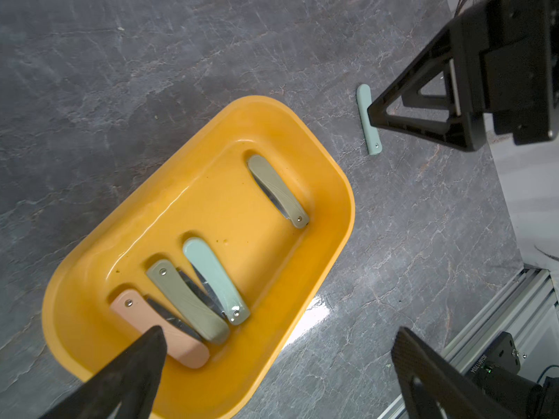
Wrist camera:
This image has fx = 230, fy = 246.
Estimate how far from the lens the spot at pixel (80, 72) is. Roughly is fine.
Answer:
21 cm, roughly.
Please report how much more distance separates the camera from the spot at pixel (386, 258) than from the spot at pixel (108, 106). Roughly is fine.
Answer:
About 13 cm.
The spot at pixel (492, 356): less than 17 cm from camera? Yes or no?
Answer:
no
